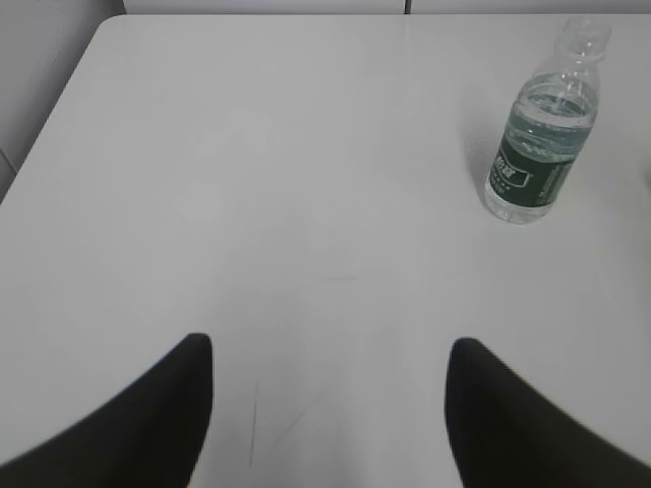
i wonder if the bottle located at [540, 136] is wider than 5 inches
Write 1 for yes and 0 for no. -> 0
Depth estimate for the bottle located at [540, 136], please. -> 37.5 centimeters
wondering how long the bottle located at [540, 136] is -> 16.6 centimeters
